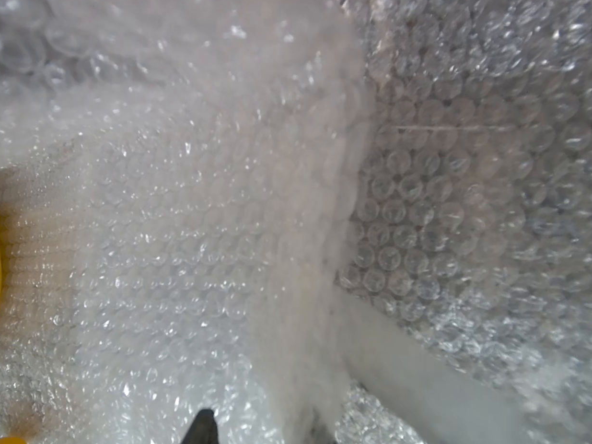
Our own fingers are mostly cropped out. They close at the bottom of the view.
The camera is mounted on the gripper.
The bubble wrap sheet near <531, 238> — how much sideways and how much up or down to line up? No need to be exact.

Right: 10 cm; up: 4 cm.

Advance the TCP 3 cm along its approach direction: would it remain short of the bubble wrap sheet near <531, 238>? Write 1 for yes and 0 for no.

1

